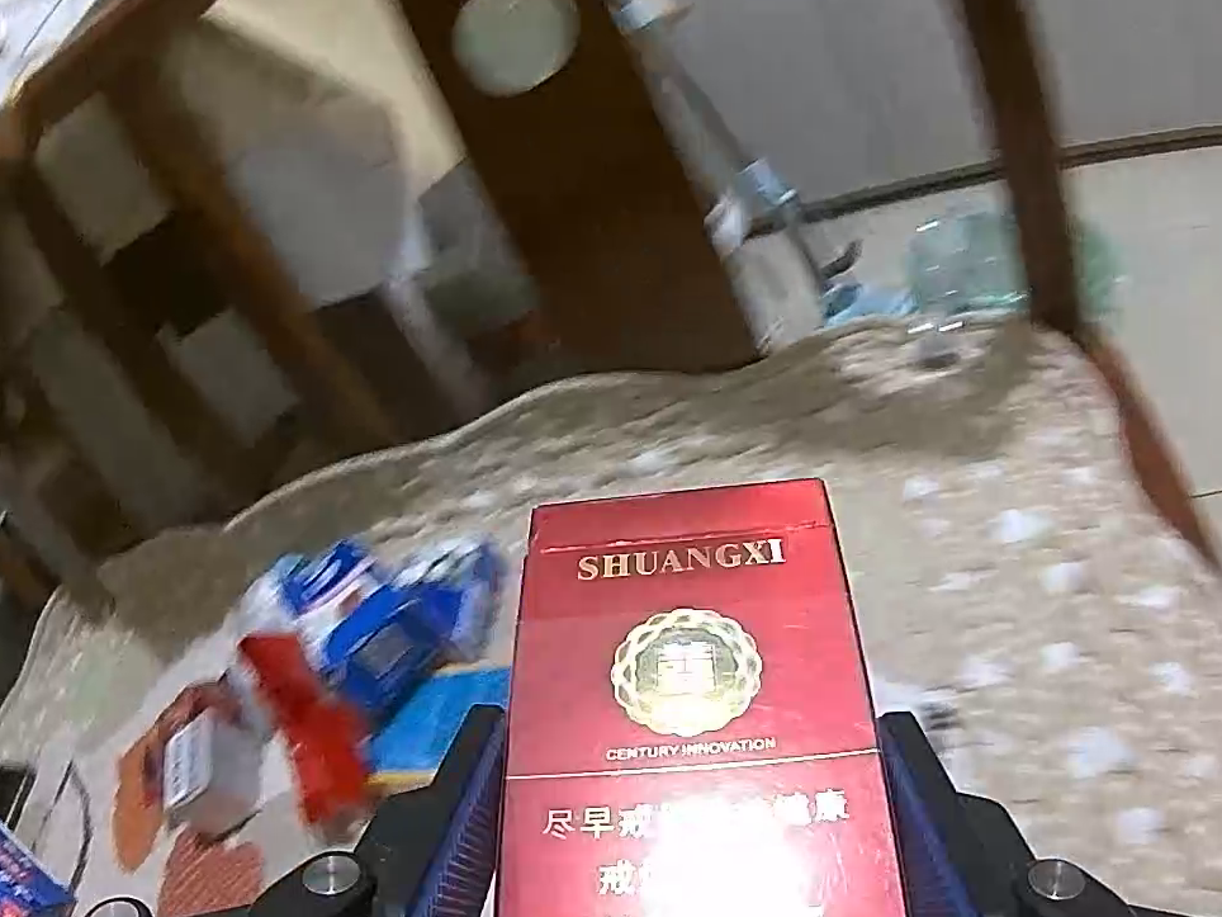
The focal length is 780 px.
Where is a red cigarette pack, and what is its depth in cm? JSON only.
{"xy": [699, 822], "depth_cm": 9.8}
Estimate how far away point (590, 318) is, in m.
0.35
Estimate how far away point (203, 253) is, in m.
0.32
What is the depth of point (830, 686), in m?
0.11
